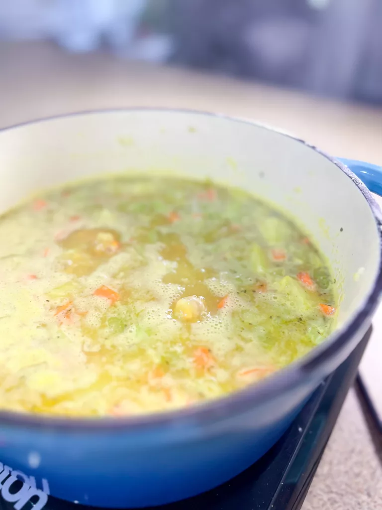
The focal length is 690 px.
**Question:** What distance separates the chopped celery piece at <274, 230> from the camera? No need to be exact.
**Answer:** Roughly 43 centimetres.

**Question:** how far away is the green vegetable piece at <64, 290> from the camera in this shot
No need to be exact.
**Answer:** Roughly 38 centimetres.

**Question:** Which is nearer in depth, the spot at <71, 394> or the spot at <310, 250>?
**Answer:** The spot at <71, 394>.

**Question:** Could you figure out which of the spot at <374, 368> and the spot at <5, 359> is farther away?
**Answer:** The spot at <374, 368>.

